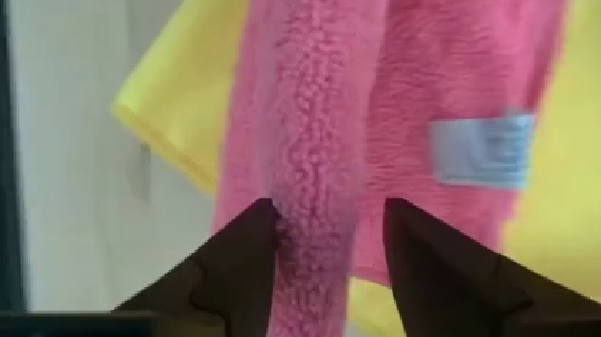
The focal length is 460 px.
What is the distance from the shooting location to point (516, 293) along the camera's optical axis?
0.214ft

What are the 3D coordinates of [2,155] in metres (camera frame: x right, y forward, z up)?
(-0.121, 0.184, 0.005)

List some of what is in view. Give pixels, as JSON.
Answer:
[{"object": "white label", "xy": [483, 148]}]

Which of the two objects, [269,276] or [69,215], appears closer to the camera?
[269,276]

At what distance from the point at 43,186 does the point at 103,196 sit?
2.6cm

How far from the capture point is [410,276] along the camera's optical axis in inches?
3.59

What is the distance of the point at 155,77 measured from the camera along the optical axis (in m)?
0.169

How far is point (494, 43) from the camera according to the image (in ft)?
0.426

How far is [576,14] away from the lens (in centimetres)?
14.1

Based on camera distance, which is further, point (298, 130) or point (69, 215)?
point (69, 215)

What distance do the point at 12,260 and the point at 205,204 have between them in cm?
8.7

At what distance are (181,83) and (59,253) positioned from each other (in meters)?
0.089

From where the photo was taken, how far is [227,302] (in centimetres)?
6.2

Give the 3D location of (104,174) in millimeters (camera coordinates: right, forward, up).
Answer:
(-77, 182, -2)

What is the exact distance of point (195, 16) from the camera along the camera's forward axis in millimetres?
164

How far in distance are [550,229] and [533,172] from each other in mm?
19

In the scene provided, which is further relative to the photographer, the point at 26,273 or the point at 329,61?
the point at 26,273

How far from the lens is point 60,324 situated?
35 millimetres
